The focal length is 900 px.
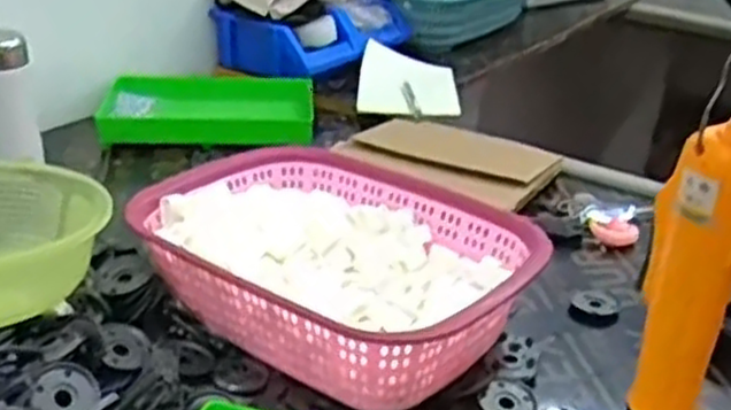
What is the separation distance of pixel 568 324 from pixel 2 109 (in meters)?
0.61

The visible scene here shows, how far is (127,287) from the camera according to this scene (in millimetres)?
658

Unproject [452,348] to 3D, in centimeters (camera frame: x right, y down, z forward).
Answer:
(5.9, 9.8, 60.9)

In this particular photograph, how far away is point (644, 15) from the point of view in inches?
67.89

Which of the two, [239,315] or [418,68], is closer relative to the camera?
[239,315]

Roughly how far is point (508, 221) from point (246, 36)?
2.026 ft

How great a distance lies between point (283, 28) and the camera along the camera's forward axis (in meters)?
1.18

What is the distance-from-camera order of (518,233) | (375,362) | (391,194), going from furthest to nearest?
(391,194)
(518,233)
(375,362)

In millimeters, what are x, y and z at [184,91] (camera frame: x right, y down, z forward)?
(-228, -144, 1142)

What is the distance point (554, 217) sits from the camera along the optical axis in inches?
35.09

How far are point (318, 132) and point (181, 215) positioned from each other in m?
0.40

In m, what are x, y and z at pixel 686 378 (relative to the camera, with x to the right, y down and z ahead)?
(0.155, 0.084, 0.428)

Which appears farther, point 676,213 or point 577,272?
point 577,272

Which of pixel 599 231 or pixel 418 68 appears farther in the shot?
pixel 418 68

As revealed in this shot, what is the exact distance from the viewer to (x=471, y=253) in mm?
735

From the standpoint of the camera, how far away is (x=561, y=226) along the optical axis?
0.86 metres

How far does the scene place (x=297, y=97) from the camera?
3.738ft

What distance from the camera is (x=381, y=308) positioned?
0.70 meters

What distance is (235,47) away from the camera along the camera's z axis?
122.0cm

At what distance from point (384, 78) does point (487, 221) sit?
1.753 feet

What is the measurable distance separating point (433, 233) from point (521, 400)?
17.3 cm

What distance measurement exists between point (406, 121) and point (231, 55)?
291 millimetres

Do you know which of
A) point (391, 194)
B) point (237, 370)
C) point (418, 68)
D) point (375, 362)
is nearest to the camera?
point (375, 362)
